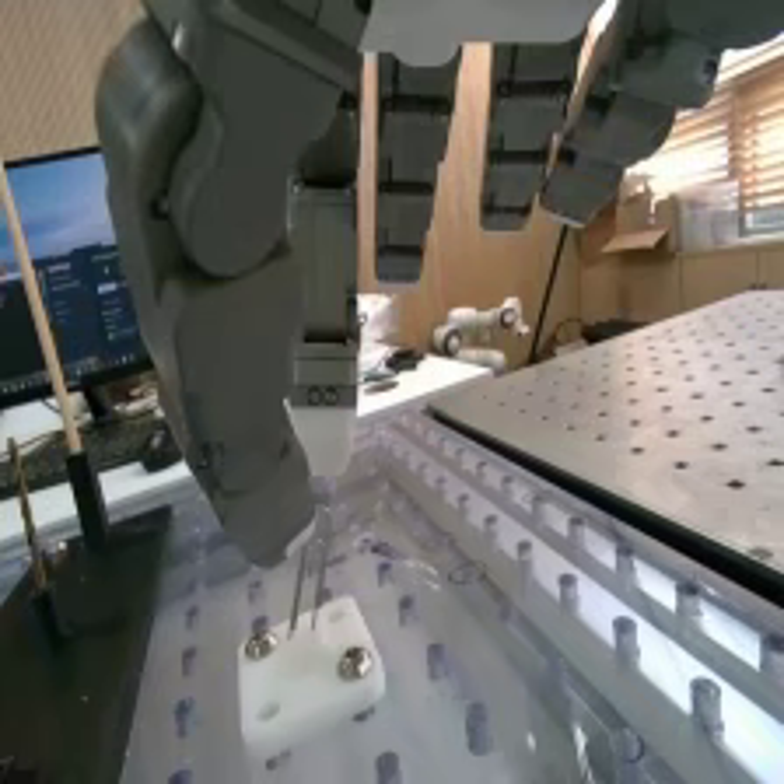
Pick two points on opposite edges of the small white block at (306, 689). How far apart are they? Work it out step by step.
Actual size ≈ 3.6 cm
Edges: (276, 627), (327, 730)
Size in pixels = √((327 − 276)² + (730 − 627)²) = 115 px
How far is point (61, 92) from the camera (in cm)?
231.9
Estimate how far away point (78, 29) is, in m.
2.325
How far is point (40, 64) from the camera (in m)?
2.278
